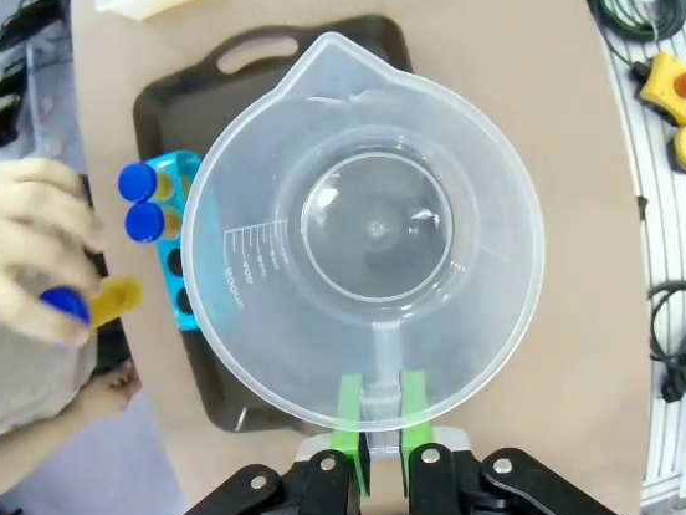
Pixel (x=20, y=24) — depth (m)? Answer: 1.264
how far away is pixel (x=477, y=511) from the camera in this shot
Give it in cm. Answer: 9.4
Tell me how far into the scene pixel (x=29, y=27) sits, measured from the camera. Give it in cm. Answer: 126.8
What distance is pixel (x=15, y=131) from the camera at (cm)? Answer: 121.7
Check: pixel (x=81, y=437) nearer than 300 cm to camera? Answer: yes
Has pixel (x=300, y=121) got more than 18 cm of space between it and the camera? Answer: no
